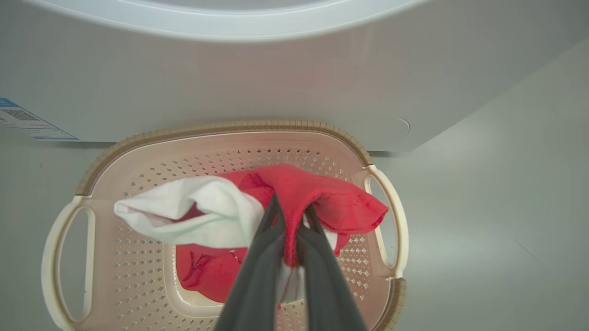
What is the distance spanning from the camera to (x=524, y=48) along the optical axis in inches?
6.46

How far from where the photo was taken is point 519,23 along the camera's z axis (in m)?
0.144

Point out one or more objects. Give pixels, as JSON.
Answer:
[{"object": "basket", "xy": [221, 127]}, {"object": "washing machine", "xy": [230, 82]}, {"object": "clothes", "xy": [336, 204]}, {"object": "blue-and-white sticker", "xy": [27, 122]}]
